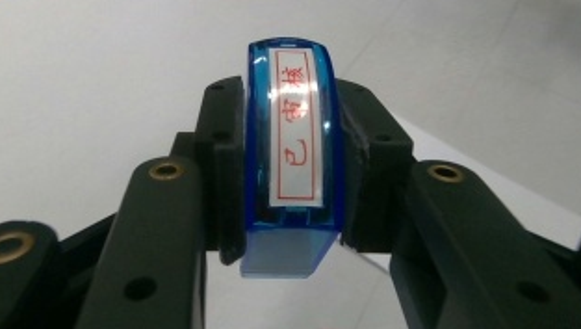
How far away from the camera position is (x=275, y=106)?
0.329 feet

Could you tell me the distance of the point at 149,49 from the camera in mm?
315

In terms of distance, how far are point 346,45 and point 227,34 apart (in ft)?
0.33

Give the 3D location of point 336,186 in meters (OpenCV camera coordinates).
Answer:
(0.011, 0.005, 0.098)

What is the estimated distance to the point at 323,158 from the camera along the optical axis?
0.10 metres

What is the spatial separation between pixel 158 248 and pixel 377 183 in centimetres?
5.0

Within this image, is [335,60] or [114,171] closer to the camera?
[114,171]

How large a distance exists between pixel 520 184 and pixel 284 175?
9.45 inches

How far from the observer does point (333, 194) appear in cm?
9.8

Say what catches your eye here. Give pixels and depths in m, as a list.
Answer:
- stamp (292, 145): 0.098 m

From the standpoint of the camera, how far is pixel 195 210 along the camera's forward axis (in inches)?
2.72

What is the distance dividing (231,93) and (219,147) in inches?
1.00

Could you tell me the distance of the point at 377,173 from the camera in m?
0.09

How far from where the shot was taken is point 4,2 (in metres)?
0.33

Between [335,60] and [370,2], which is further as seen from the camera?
[370,2]

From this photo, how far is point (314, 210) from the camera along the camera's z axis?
0.10 metres

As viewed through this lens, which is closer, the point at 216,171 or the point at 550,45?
the point at 216,171

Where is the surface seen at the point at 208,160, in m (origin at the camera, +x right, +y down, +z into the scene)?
(-0.018, -0.001, 0.086)
